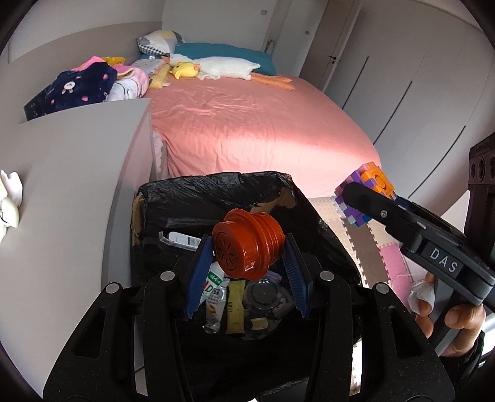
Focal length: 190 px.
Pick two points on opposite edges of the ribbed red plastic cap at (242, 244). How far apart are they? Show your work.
Real size ≈ 4.1 cm
Edges: (213, 240), (283, 250)
Size in pixels = √((283 - 213)² + (250 - 240)²) = 71 px
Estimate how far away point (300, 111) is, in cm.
117.8
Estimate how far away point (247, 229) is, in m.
0.100
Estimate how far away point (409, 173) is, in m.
1.361
